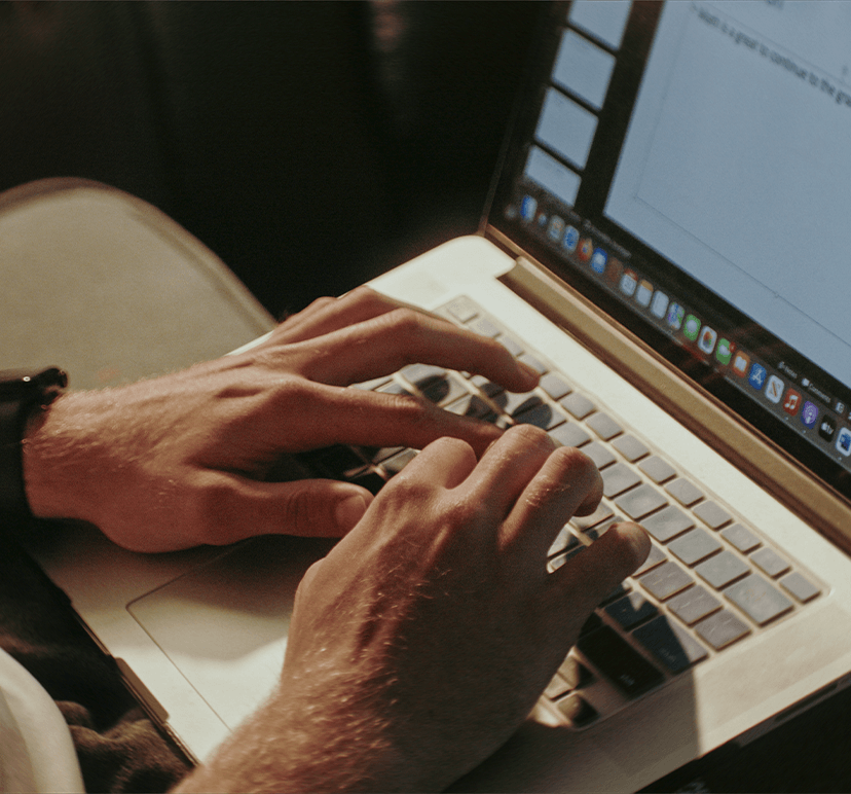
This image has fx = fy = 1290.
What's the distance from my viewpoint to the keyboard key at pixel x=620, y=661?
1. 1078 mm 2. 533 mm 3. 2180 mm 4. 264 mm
2. 533 mm
